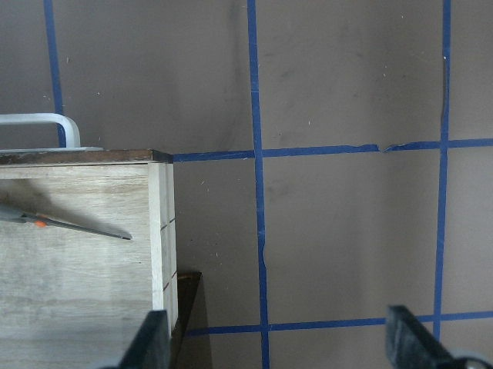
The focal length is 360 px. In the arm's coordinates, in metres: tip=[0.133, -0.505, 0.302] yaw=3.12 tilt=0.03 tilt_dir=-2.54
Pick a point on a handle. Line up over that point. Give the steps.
Handle: pixel (40, 118)
Where the gripper would land: (254, 210)
Offset right in the image ≈ -0.182 m
Offset up in the image ≈ 0.106 m
Image right, in the arm's axes = (cos(yaw), sin(yaw)) = (cos(3.12), sin(3.12)) = (-1.000, 0.022)
Image up, in the arm's axes = (-sin(yaw), cos(yaw)) = (-0.022, -1.000)
Move = offset right × image right + offset up × image up = -0.182 × (-1.000, 0.022) + 0.106 × (-0.022, -1.000) = (0.180, -0.110) m
Goal = tip + move = (0.133, -0.505) + (0.180, -0.110) = (0.313, -0.615) m
Distance to move = √(0.180² + (-0.110)²) = 0.211 m
Lined up already (within 0.02 m)? 0.211 ≥ 0.02, so no
